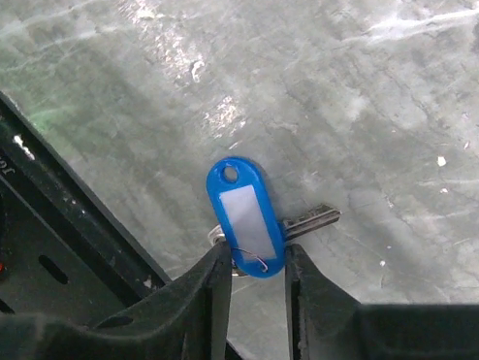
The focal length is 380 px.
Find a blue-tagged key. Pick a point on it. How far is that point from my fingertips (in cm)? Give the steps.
Where the fingertips would meet: at (266, 247), depth ≈ 14.9 cm
Blue-tagged key: at (236, 186), depth ≈ 13.7 cm
Forward = object depth − fingertip depth = 13.7 − 14.9 = -1.2 cm
Right of the fingertips ≈ -1.1 cm
Down from the fingertips ≈ -2.3 cm
Distance = √(forward² + right² + down²) = √((-1.2)² + (-1.1)² + (-2.3)²) = 2.8 cm
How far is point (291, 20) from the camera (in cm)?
11.7
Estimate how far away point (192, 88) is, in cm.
13.1
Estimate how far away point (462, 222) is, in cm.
13.6
